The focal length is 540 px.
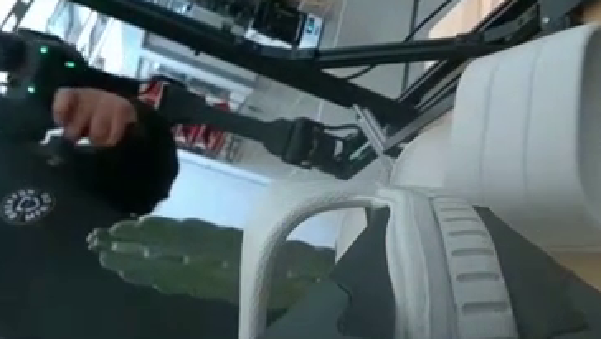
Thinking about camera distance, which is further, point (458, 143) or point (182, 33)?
point (182, 33)

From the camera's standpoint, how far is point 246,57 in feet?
2.451

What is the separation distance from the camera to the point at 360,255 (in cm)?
8.2

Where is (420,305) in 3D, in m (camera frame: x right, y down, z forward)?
(0.016, 0.018, 0.073)

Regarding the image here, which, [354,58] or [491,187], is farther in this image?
[354,58]

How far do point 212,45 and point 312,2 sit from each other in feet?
16.601

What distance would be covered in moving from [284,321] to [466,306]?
26 mm

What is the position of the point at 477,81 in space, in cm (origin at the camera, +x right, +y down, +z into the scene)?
(8.8, -4.3, 25.5)

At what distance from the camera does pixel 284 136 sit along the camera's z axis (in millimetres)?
993

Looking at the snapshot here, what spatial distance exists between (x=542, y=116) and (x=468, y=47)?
1.444ft

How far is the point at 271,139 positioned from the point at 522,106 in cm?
77.8

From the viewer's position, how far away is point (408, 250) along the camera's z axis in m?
0.083

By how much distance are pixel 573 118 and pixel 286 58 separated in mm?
569

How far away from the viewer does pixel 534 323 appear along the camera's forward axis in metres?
0.064

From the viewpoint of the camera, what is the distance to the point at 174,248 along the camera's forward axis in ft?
1.582

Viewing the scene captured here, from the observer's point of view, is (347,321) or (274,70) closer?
(347,321)

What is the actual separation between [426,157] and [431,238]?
10.07 inches

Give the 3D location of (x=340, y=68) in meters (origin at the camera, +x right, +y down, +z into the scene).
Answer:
(0.057, -0.139, 0.736)

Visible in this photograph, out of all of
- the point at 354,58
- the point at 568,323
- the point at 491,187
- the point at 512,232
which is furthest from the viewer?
the point at 354,58

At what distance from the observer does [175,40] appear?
0.739 metres

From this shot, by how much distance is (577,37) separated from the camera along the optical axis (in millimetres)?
214

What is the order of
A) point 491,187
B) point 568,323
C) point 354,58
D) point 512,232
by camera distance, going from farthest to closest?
1. point 354,58
2. point 491,187
3. point 512,232
4. point 568,323

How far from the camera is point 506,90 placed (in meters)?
0.237
